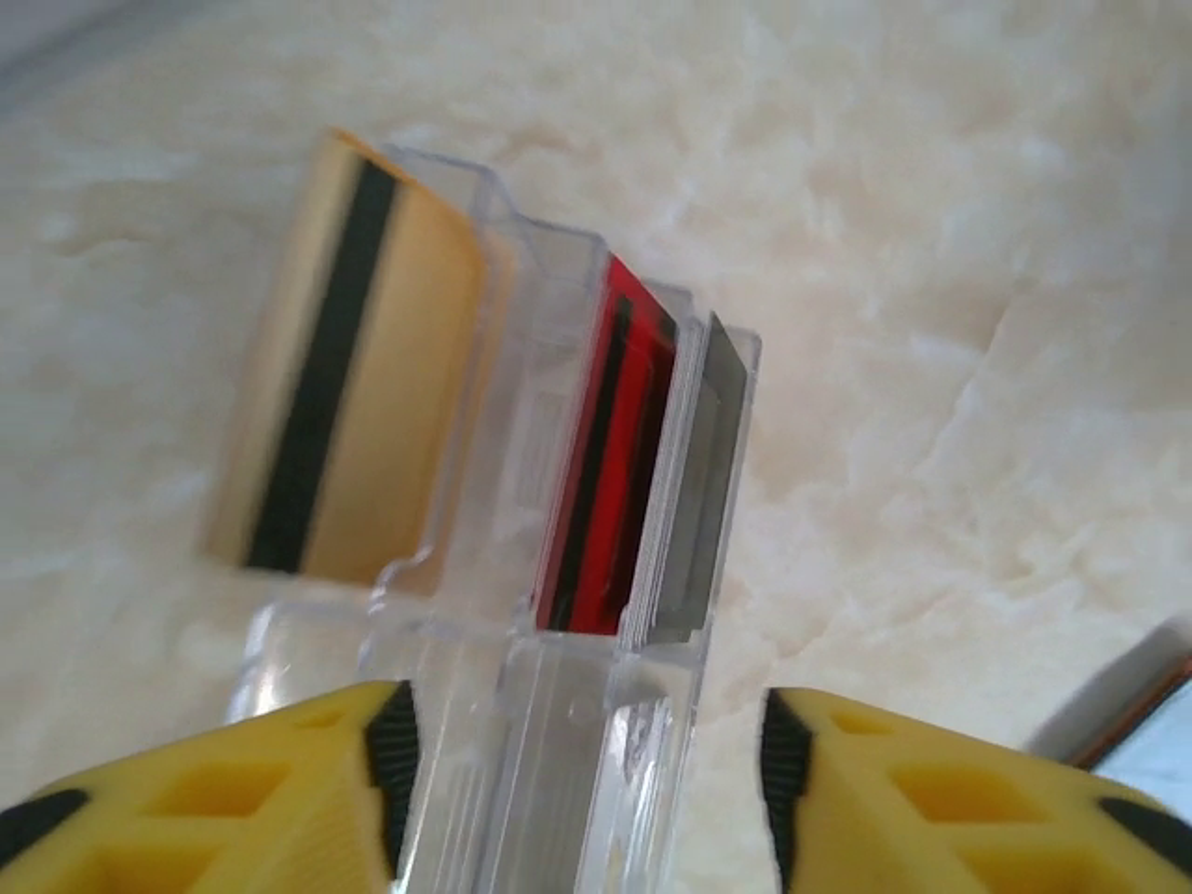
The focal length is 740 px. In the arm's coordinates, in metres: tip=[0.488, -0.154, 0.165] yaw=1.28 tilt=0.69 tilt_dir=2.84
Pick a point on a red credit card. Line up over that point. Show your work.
Red credit card: at (615, 447)
Spot straight below the gripper: (585, 669)
Offset right in the picture ≈ 0.006 m
Offset up in the picture ≈ 0.056 m
Picture right, in the arm's axes = (cos(yaw), sin(yaw)) = (cos(1.28), sin(1.28)) = (0.287, 0.958)
Picture up, in the arm's axes = (-sin(yaw), cos(yaw)) = (-0.958, 0.287)
Move = offset right × picture right + offset up × picture up = 0.006 × (0.287, 0.958) + 0.056 × (-0.958, 0.287) = (-0.052, 0.022) m
Goal = tip + move = (0.488, -0.154) + (-0.052, 0.022) = (0.436, -0.132) m
Length of the move = √((-0.052)² + 0.022²) = 0.056 m
Lined up already (within 0.02 m)? 0.056 ≥ 0.02, so no
